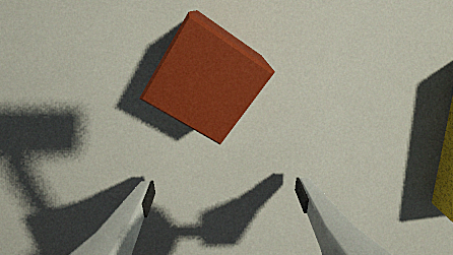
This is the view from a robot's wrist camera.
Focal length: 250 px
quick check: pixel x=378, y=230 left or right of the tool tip right
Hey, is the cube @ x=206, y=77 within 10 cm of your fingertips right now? yep
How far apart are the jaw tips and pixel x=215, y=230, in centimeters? 6.0
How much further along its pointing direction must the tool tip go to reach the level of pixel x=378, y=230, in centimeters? 1.6
